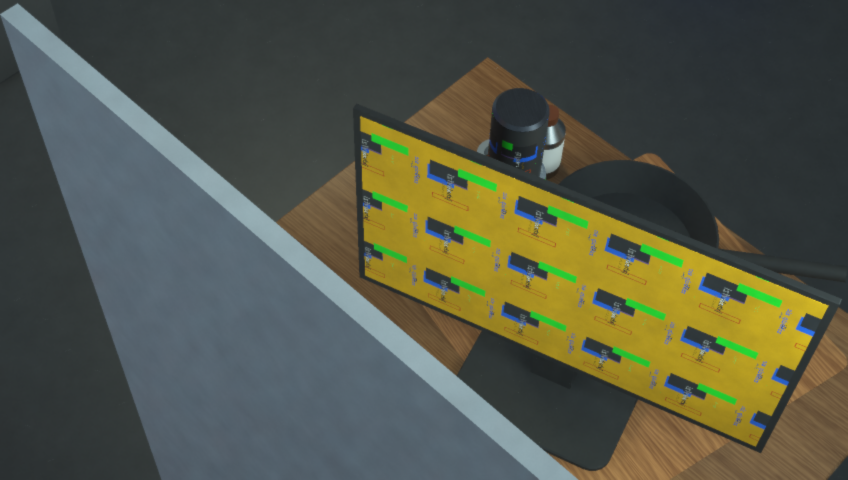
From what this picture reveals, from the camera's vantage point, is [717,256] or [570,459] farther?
[570,459]

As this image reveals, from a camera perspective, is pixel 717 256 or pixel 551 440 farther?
pixel 551 440

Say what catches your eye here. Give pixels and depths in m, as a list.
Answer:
- monitor [578, 298]: 1.484 m

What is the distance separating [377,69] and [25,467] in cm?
110.5

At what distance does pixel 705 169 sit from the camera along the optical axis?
2674mm

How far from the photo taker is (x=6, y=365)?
238.5cm

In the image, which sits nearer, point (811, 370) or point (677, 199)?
point (811, 370)

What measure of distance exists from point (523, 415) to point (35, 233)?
128.5cm

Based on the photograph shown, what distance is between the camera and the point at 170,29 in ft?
9.406

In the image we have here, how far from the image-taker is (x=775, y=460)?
5.348 feet

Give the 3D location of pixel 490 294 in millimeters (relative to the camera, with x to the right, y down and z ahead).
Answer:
(80, 65, 1566)

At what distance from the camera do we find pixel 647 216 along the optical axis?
1835mm

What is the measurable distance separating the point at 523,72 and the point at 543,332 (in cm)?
132.9

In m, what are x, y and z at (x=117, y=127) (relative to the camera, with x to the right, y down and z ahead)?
(-0.274, -0.101, 1.172)

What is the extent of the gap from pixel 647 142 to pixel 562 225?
4.490ft

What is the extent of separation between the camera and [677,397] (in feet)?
5.069

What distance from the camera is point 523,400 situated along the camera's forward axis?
1659 mm

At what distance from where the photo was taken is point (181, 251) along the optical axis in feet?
4.130
